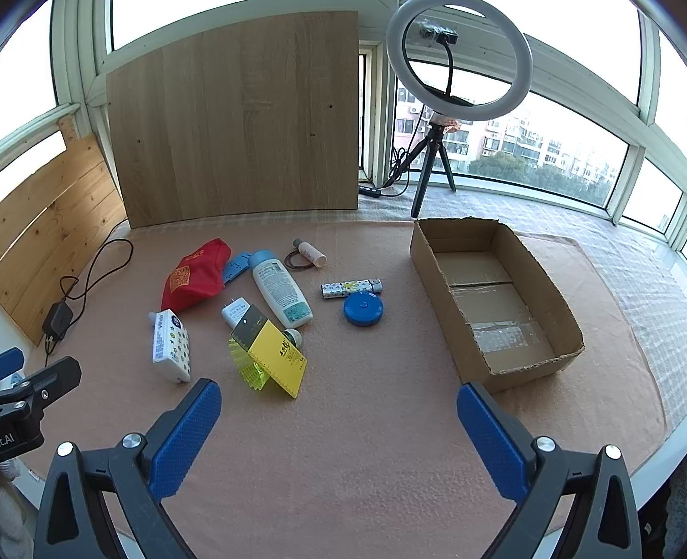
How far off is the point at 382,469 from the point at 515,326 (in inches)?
10.01

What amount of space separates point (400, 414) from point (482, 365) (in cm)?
9.6

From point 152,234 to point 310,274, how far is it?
397 mm

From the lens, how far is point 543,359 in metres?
0.289

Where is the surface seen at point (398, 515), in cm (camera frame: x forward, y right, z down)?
(18.2, 5.1, 21.0)

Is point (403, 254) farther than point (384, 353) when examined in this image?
Yes

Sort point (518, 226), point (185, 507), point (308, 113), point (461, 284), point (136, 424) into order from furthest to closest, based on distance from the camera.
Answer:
point (518, 226)
point (308, 113)
point (461, 284)
point (136, 424)
point (185, 507)

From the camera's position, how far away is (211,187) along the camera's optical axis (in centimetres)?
50.6

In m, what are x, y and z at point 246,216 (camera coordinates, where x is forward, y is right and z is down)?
(0.534, -0.194, -0.130)

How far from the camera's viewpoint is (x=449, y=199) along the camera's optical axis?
0.594m

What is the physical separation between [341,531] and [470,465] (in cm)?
13.9

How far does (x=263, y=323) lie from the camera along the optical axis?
276 millimetres

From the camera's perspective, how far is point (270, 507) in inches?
7.34

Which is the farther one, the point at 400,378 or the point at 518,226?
the point at 518,226

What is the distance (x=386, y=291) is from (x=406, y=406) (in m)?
0.165

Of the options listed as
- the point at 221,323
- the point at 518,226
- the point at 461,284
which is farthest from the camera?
the point at 518,226

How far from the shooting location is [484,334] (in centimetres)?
32.2

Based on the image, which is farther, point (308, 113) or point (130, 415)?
point (308, 113)

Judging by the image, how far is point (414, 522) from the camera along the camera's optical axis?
6.91 inches

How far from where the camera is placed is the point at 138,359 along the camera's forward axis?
29.3cm

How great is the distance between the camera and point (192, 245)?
471mm

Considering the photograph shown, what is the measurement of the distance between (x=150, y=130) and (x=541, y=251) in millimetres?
839

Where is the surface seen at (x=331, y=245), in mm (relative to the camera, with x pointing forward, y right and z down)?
(456, -19, -55)
